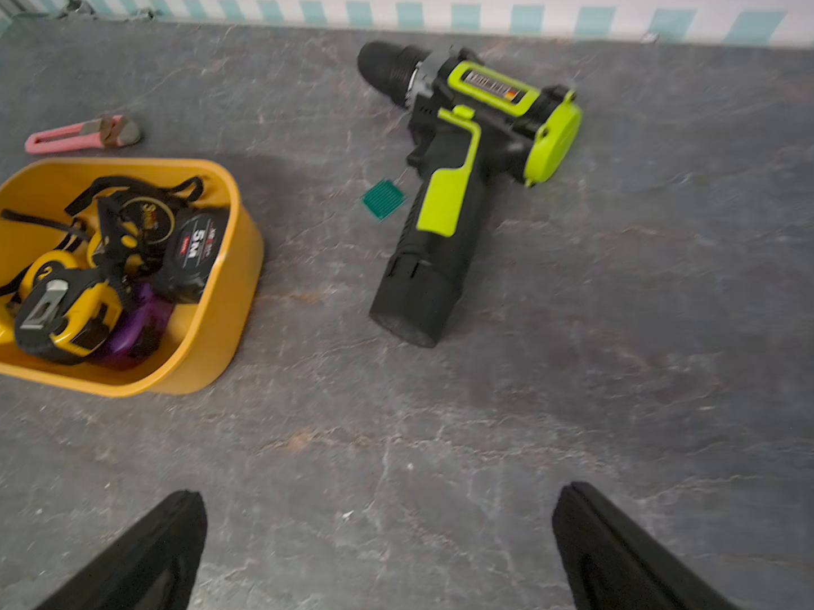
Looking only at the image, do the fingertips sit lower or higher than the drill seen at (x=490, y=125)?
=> Lower
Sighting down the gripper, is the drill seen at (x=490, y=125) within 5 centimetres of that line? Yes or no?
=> No
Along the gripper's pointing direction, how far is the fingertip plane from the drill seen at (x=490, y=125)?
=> 22.9 centimetres
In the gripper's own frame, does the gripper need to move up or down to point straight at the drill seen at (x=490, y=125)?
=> Up
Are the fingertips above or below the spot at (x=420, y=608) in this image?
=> Above
